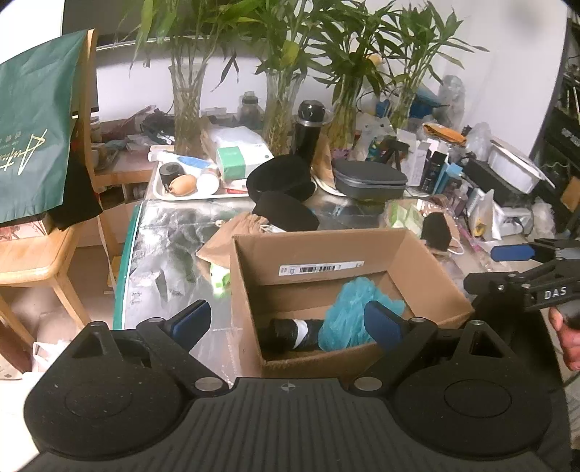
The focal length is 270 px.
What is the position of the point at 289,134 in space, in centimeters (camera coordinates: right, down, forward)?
(0.4, -31.1, 74.4)

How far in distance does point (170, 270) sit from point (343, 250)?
0.305m

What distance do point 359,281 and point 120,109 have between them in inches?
49.68

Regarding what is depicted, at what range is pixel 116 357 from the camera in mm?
61

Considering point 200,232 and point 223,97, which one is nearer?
point 200,232

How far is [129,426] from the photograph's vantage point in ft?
0.128

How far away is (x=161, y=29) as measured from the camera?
1.267 feet

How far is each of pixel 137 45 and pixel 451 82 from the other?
155.3 cm

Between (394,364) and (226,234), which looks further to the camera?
(226,234)

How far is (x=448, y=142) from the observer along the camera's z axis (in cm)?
85.6

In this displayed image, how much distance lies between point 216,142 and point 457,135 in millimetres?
920

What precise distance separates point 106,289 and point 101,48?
3.311 feet

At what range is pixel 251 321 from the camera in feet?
0.696

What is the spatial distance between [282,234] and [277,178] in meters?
0.288

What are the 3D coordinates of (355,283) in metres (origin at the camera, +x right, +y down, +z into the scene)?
(0.093, 0.058, 0.357)

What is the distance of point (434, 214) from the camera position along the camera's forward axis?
0.645m

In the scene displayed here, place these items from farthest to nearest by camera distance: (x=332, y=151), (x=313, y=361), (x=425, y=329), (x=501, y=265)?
(x=332, y=151) → (x=501, y=265) → (x=313, y=361) → (x=425, y=329)

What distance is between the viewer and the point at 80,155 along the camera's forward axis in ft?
1.956

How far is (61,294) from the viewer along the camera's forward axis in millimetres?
465

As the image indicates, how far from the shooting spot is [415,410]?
0.155ft

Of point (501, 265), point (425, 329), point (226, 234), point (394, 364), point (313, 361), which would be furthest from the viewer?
point (501, 265)

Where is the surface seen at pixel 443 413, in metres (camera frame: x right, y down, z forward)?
(0.036, 0.040, 0.044)

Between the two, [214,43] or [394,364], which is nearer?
[394,364]
